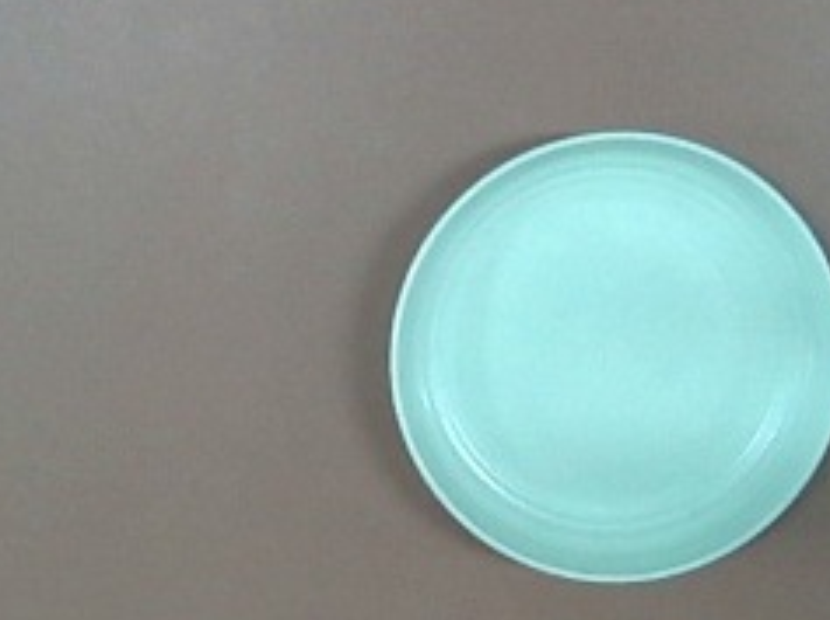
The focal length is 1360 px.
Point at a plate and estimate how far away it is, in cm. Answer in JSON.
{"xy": [618, 338], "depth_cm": 61.1}
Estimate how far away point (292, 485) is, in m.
0.624
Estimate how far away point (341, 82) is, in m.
0.605
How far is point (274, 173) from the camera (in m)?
0.609
